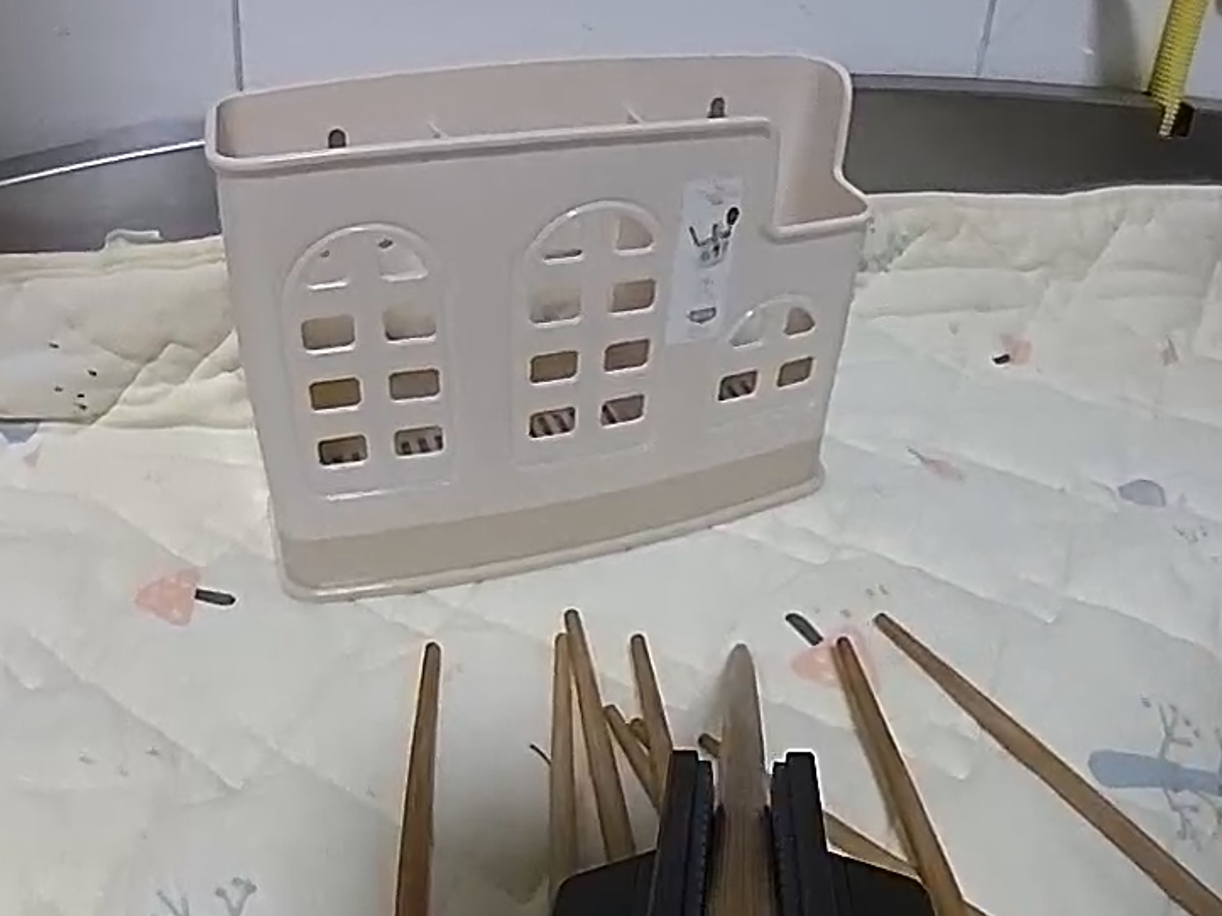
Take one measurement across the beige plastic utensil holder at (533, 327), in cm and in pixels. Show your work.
True size ≈ 15.5 cm
Opposite edges: (522, 60), (582, 557)
Apparent size = √((582 - 522)² + (557 - 60)²) = 501 px
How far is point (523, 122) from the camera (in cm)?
29.1
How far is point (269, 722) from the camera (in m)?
0.262
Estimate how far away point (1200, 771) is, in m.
0.286
